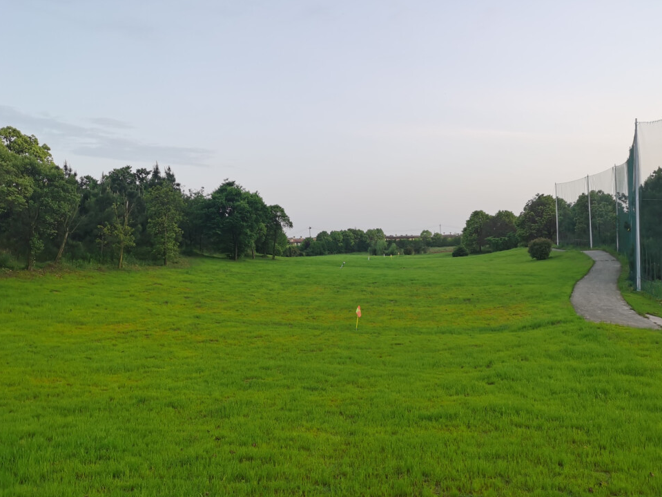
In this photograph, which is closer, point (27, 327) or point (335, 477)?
point (335, 477)

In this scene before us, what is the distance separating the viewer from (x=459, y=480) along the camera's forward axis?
4.66m

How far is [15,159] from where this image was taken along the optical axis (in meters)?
24.1

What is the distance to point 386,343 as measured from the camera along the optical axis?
13.6 meters

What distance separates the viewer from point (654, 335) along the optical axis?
39.1 feet

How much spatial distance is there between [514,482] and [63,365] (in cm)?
1088

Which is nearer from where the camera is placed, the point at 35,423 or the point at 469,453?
the point at 469,453

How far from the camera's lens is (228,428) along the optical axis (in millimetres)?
6331

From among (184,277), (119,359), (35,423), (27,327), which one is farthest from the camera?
(184,277)

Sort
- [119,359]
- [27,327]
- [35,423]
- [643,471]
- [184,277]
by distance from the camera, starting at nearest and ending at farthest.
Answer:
[643,471]
[35,423]
[119,359]
[27,327]
[184,277]

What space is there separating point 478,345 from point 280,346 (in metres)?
6.13

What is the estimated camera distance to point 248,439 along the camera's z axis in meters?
5.89

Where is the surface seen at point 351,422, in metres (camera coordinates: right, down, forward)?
(0.32, 2.78, 6.59)

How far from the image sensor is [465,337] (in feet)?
46.0

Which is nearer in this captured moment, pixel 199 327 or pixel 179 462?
pixel 179 462

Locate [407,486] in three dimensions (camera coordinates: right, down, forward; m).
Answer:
(0.84, 2.62, 4.54)

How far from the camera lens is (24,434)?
6.15 metres

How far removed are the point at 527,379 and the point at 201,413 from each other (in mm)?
6566

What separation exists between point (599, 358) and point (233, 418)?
8621 mm

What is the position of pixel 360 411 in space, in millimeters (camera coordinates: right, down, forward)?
(512, 2798, 7090)

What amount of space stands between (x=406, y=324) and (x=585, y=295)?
10.4 m

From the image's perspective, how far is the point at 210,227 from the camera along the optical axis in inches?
1906

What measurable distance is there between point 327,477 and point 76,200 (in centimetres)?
2853
